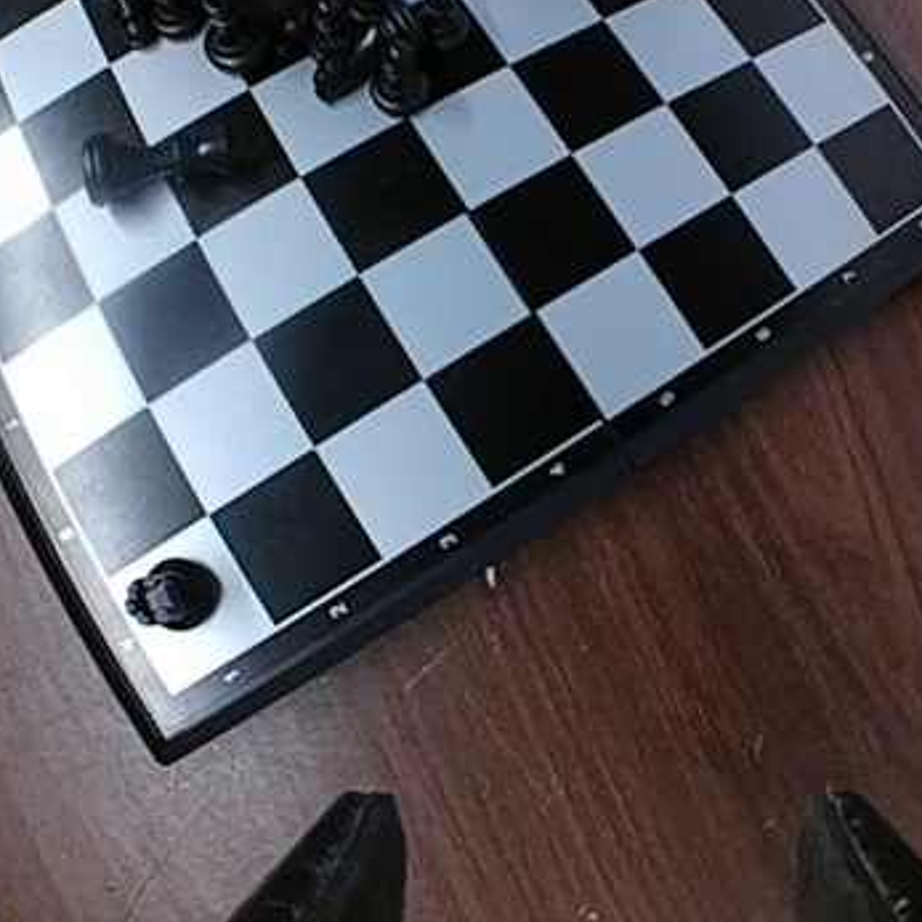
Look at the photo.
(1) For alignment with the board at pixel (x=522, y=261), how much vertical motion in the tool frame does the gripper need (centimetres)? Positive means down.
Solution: -1.9
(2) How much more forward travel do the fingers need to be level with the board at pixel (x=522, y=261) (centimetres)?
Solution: 15.7
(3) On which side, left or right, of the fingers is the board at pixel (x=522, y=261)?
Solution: left
